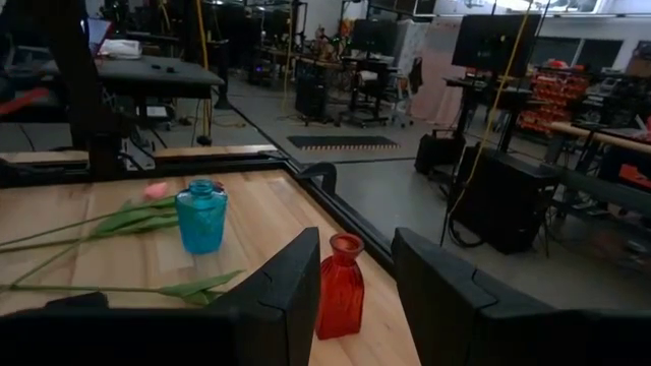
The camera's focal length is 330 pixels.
Sliding the blue vase straight sideways out of the frame, which way is the longer trip, right or left?
(1) left
(2) right
2
Does the leaf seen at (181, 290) fall inside the left half of the frame?
(1) no
(2) yes
2
If the gripper moved a little to the right in this view, would it get closer to the leaf?
(1) no
(2) yes
1
In the camera image, which side of the blue vase, right or left, is the one farther from the gripper?
(1) left
(2) right
1
